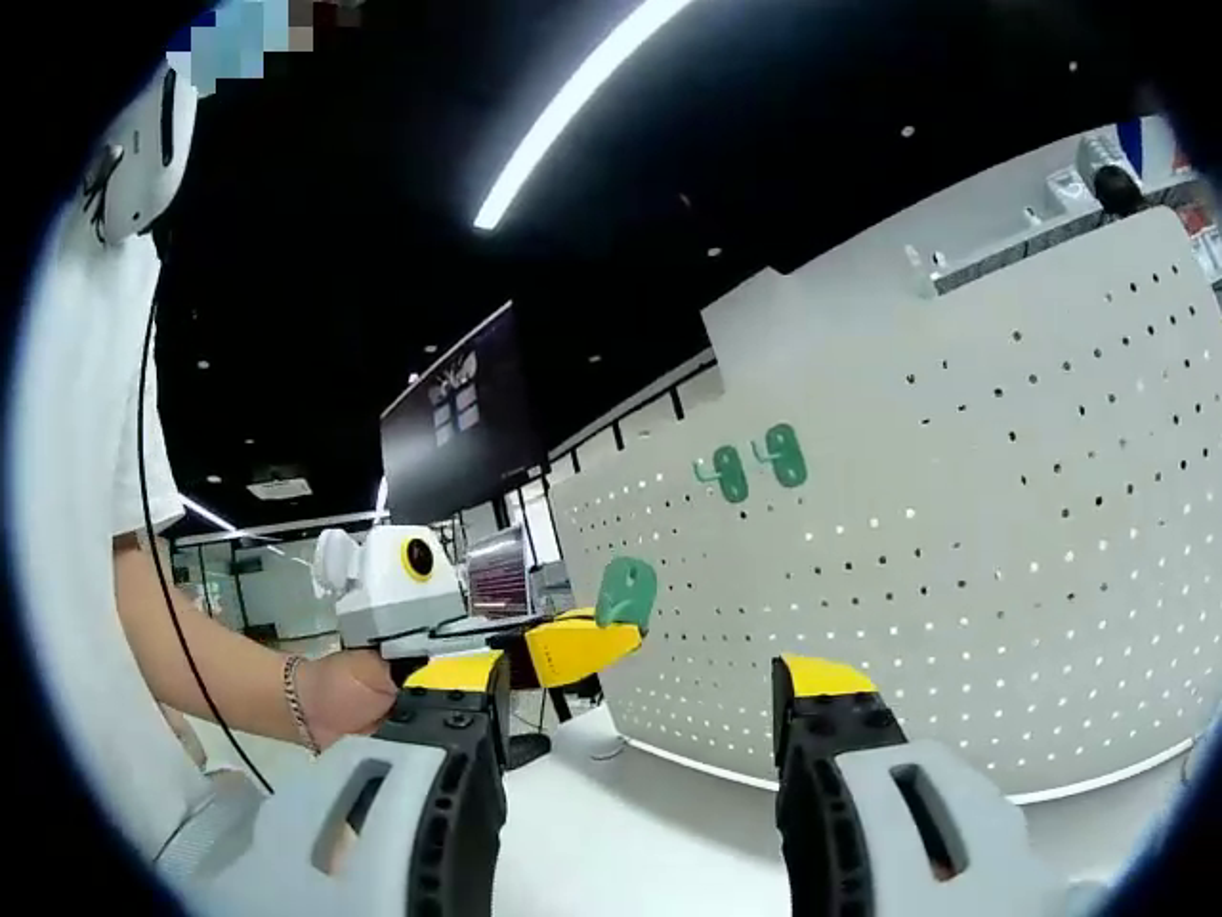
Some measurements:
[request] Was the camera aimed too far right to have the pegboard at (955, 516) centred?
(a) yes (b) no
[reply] b
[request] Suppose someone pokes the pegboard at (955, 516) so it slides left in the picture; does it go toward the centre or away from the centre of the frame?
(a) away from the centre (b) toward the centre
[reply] b
